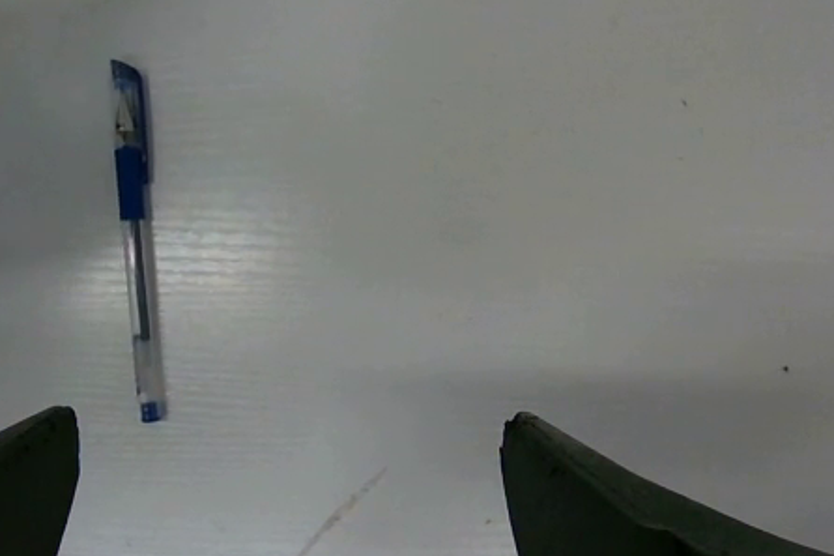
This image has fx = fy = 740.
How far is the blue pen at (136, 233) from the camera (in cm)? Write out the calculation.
Physical span ~ 14.7 cm
Opposite edges: (126, 63), (149, 422)
Span in pixels = sqrt((149 - 126)**2 + (422 - 63)**2) = 360 px
Distance from the camera = focal length * physical span / span in pixels = 740 * 14.7 / 360 = 30.2 cm
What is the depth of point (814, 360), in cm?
27.4
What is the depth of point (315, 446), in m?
0.302
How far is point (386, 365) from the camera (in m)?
0.296
